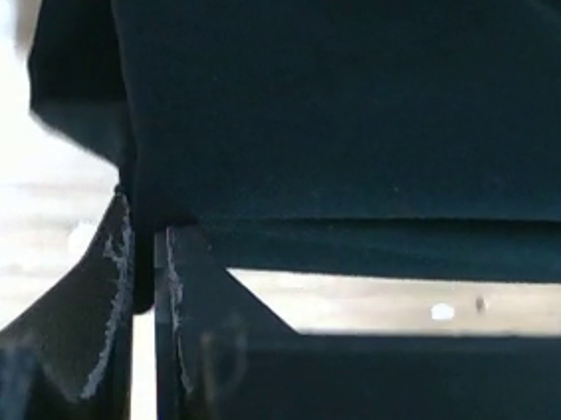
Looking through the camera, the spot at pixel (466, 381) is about 0.036 metres away.
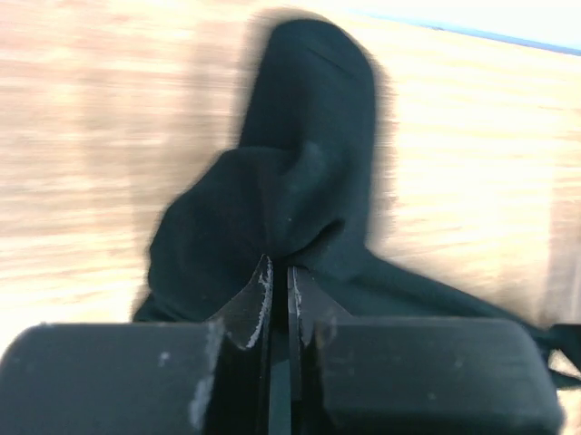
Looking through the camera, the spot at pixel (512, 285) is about 0.399 metres away.
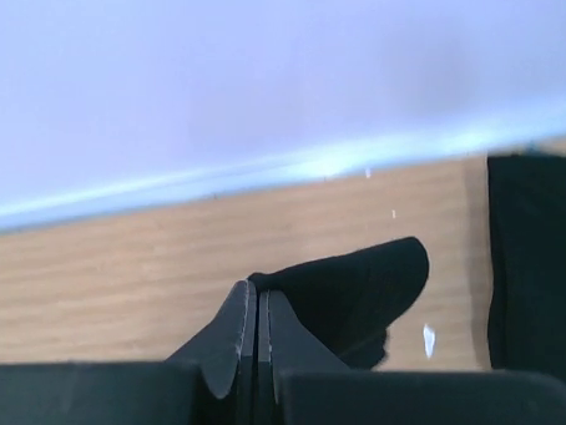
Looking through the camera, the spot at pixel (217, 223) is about 0.562 metres away.
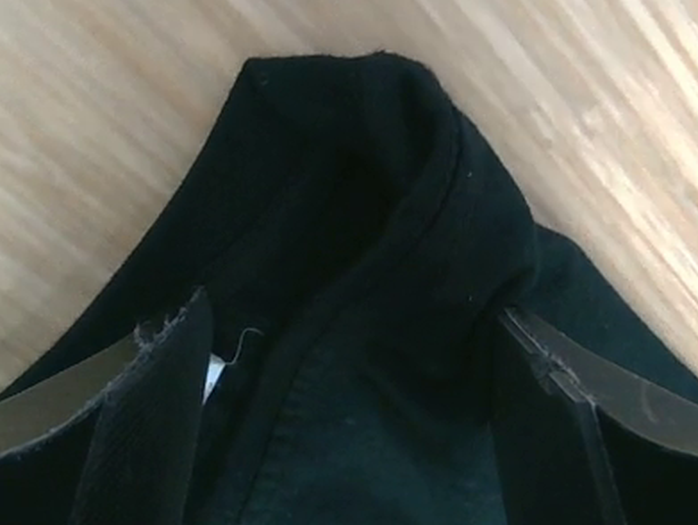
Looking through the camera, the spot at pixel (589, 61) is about 0.152 metres away.
